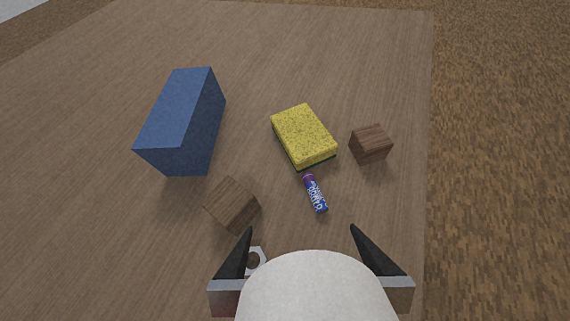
Relative to the camera, the block @ (x=232, y=205) sits at a depth of two hundred two millimetres.
Looking at the sponge @ (x=304, y=137) and the nut @ (x=262, y=259), what sits nearer the lens is the nut.
The distance from the nut @ (x=262, y=259) to the sponge @ (x=304, y=137) is one hundred forty-nine millimetres.
Seen from the camera, of the cube @ (x=370, y=144) and pixel (x=495, y=117) the further one is pixel (x=495, y=117).
The scene depth at pixel (x=90, y=305) is two hundred five millimetres.
The extra depth of pixel (x=564, y=20) over pixel (x=189, y=153) is one thousand one hundred seventy-four millimetres.
Between pixel (x=385, y=160) and pixel (x=307, y=230), the one that comes first in depth is pixel (x=307, y=230).
